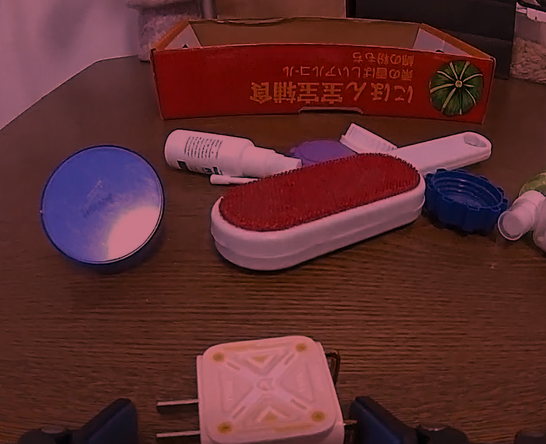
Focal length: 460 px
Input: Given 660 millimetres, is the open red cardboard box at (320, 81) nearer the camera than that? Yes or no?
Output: yes
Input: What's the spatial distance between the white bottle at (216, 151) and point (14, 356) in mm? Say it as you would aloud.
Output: one hundred seventy-nine millimetres
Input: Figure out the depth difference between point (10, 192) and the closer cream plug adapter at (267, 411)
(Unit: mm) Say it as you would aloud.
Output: one hundred ninety-four millimetres
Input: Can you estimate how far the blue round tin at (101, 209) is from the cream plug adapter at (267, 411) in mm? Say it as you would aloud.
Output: one hundred forty-four millimetres
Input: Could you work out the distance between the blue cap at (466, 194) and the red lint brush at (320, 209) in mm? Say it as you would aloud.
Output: one hundred seven millimetres
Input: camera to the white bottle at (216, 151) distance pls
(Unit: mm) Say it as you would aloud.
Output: two hundred ninety-nine millimetres
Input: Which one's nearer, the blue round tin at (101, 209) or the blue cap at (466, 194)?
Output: the blue round tin
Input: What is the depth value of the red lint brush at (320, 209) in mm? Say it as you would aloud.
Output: two hundred twenty-six millimetres
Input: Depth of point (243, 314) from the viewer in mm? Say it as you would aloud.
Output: two hundred four millimetres
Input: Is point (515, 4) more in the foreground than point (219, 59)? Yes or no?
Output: no
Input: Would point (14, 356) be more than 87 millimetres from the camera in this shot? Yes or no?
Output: yes
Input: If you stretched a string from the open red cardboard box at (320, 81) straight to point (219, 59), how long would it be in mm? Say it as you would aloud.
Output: ninety-two millimetres
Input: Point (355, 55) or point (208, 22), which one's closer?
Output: point (355, 55)
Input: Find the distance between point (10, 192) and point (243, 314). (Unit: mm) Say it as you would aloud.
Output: two hundred thirty-four millimetres
